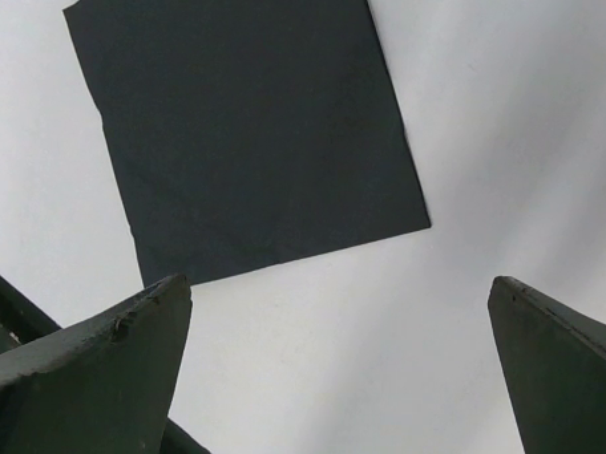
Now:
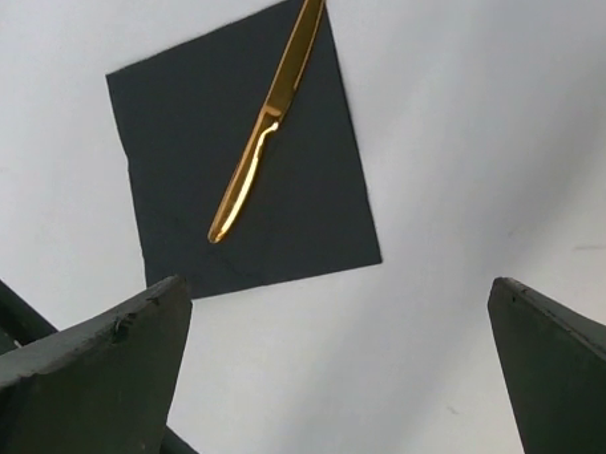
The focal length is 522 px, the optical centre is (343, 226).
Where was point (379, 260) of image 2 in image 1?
[427, 225]
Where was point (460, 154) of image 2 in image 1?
[536, 70]
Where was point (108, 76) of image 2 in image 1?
[66, 11]
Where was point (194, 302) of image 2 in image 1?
[196, 289]
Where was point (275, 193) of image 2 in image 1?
[283, 144]
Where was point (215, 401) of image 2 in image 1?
[233, 403]
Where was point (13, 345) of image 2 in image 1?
[10, 337]
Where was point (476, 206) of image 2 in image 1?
[562, 144]
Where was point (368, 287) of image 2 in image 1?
[413, 262]
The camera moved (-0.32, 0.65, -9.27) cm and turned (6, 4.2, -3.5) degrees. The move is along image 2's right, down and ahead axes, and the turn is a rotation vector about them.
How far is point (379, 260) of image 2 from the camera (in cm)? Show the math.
Match in image 1: (427, 225)
Lens distortion: small
With the camera's turn undone = (427, 225) rotated by (-6, -4.2, 3.5) degrees = (387, 284)
Parallax in y = 284 − 260 = 24 px
Pixels from centre = 284 − 226 = 58 px
Depth = (focal length × move down − pixels from centre × move ahead) ÷ parallax = (522 × 0.65 − 58 × (-9.27)) ÷ 24 = (339.3 − (-537.66)) ÷ 24 = 876.96 ÷ 24 = 36.5 cm
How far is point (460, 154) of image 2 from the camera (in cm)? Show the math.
Match in image 1: (536, 70)
Lens distortion: small
With the camera's turn undone = (536, 70) rotated by (-6, -4.2, 3.5) degrees = (497, 141)
Parallax in x = 497 − 460 = 37 px
Pixels from centre = 497 − 343 = 154 px
Depth = (focal length × move right − pixels from centre × move ahead) ÷ parallax = (522 × (-0.32) − 154 × (-9.27)) ÷ 37 = (-167.04 − (-1427.58)) ÷ 37 = 1260.54 ÷ 37 = 34.1 cm
